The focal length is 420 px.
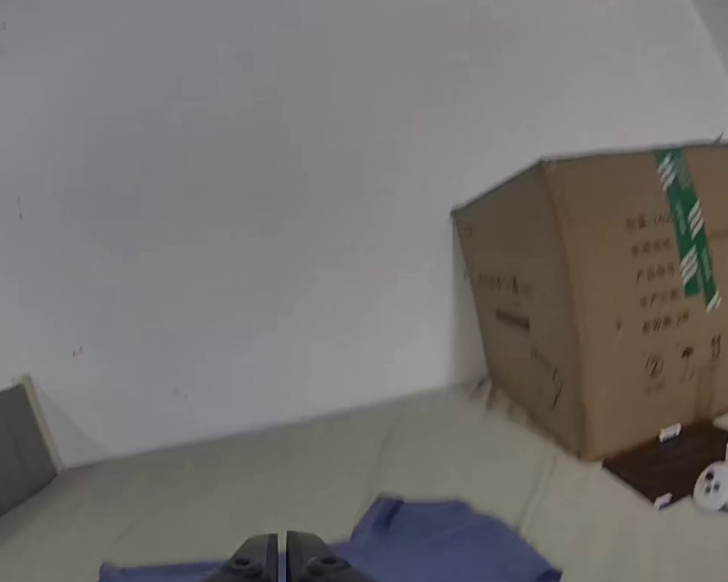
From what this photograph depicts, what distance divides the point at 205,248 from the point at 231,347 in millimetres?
305

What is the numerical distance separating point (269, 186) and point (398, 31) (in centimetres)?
64.4

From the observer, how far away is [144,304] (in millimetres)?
1183

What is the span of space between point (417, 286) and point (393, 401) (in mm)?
334

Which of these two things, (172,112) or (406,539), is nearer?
(406,539)

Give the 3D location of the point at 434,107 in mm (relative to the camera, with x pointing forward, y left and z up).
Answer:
(1205, -225, 546)

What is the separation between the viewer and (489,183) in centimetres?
122.1

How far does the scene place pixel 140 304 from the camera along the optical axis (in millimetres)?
1181

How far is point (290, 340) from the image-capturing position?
3.969ft

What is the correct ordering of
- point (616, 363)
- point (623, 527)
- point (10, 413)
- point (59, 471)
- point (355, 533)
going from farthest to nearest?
point (59, 471) > point (10, 413) > point (616, 363) > point (355, 533) > point (623, 527)

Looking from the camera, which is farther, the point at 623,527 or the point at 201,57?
the point at 201,57

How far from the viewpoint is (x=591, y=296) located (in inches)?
24.10

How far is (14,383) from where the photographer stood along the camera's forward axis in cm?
114.1

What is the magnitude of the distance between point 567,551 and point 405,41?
4.354 feet

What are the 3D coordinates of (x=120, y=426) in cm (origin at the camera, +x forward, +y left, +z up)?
(119.3, 80.5, -43.8)

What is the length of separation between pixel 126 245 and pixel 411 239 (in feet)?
2.830

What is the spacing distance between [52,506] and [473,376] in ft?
4.232

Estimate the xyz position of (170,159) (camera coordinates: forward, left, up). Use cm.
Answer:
(117.2, 56.6, 42.3)

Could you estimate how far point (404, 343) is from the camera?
1.226 metres

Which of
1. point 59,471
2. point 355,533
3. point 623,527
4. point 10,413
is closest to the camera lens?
point 623,527

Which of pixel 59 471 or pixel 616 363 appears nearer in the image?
pixel 616 363

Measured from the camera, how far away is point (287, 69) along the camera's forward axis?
1.181 meters

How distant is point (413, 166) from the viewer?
1209mm
